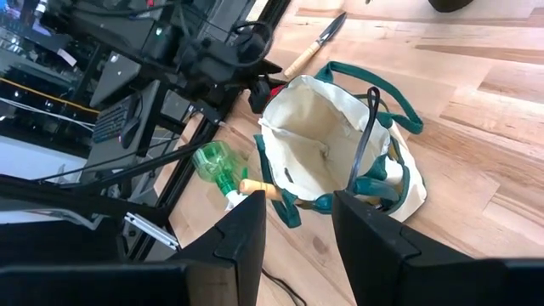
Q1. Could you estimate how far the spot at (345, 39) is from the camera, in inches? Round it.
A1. about 21 inches

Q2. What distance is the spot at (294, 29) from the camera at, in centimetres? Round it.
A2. about 67 centimetres

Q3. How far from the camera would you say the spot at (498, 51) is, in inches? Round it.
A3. about 14 inches

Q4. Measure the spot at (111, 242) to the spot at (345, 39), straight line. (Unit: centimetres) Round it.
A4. about 332 centimetres

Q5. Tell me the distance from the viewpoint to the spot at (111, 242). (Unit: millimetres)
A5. about 2961 millimetres

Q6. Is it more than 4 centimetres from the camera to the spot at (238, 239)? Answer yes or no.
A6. yes

